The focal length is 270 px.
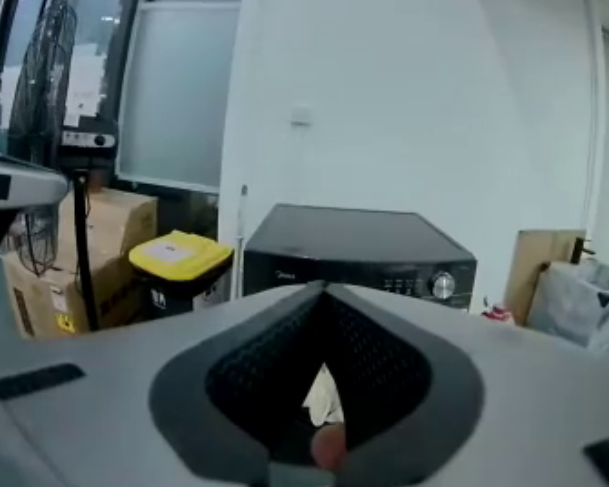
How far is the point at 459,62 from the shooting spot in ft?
3.610

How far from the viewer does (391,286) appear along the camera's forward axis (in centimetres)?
66.8

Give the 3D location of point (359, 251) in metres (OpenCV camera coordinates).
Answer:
(0.136, 0.023, 0.703)

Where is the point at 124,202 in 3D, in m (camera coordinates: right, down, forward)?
(-0.999, -0.172, 1.404)

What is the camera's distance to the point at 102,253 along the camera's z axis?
1.262m

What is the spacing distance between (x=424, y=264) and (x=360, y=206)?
769mm

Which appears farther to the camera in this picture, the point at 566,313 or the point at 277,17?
the point at 566,313

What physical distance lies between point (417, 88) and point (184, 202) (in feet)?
5.452

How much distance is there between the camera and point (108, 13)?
1332 millimetres

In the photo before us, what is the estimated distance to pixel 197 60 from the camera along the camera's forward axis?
57.30 inches

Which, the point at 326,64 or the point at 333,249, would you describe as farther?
the point at 326,64

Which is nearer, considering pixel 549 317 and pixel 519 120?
pixel 519 120

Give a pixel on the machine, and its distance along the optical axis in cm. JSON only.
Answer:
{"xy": [359, 251], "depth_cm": 70.3}

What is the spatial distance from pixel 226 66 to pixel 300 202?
101.0 centimetres

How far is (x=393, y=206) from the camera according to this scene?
137.9 cm

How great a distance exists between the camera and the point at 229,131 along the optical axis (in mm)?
1268

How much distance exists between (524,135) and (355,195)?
3.521 feet

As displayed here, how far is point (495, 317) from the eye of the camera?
119.3cm
